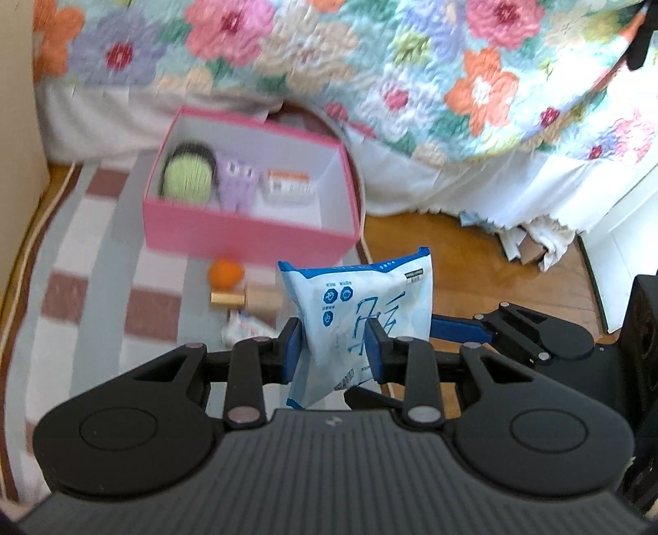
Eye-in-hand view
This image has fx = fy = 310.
> From this vantage point, how far off is point 142,127? (in millimetres) Tell me briefly.
Approximately 413 mm.
> I need to know: is point 207,265 nearer the camera than point 194,380 is? Yes or no?
No
> How far off is point 212,117 from point 194,380? (in millimetres) Tell me briefly.
approx 456 mm
> whether point 212,117 is farther from the viewer than point 469,372
Yes or no?
Yes
> How far is point 270,165 from where the picture was taken? (in millimetres) Answer in a sentence.
It's about 524 mm away.
> How far off is point 530,47 from whoever took this picture? (in millimetres) Answer in a sentence.
I'd estimate 360 mm.
